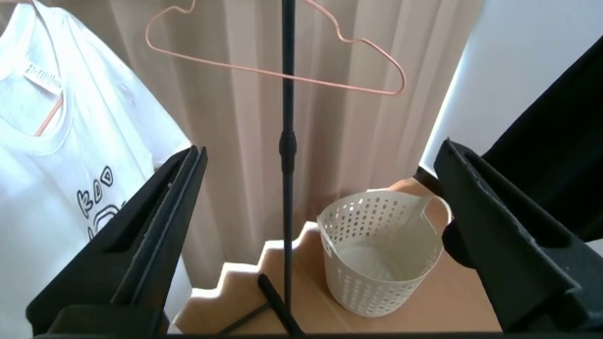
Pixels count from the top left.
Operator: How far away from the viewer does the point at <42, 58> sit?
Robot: 41.0 cm
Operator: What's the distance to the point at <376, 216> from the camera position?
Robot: 138.0 cm
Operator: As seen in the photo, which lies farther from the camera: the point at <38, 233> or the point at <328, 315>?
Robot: The point at <328, 315>
